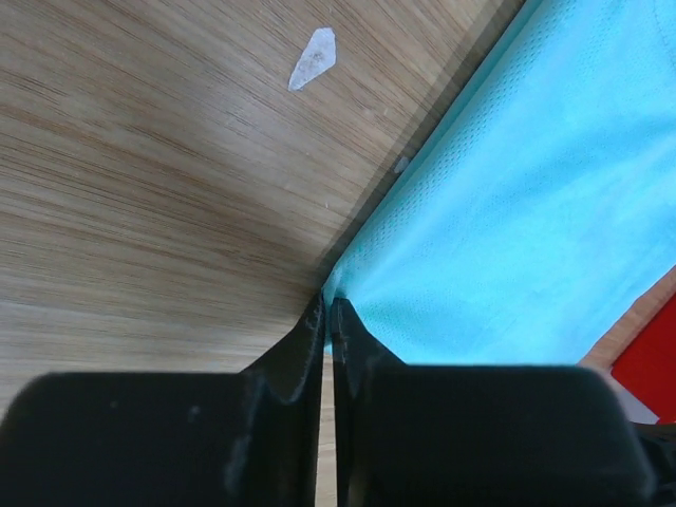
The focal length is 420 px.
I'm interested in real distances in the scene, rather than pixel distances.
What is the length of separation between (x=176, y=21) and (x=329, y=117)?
4.3 cm

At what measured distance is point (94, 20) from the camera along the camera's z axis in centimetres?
7.5

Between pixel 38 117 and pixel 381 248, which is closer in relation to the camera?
pixel 38 117

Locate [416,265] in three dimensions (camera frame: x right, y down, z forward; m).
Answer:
(0.029, 0.004, 0.153)

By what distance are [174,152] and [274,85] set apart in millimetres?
28

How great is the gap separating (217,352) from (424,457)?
12.0 cm

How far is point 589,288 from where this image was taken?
23.1cm

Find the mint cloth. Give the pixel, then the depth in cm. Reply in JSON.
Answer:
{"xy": [507, 231], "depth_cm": 16.7}

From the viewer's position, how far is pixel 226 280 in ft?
0.41

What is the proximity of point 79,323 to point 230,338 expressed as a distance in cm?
4.5

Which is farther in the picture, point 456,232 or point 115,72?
point 456,232

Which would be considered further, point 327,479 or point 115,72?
point 327,479

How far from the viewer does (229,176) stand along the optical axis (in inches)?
4.17

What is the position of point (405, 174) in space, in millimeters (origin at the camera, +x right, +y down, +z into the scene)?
(21, -26, 134)

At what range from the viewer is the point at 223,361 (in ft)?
0.47

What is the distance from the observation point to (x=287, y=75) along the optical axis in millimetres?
99

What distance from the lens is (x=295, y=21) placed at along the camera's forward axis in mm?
93

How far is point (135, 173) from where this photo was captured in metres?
0.09
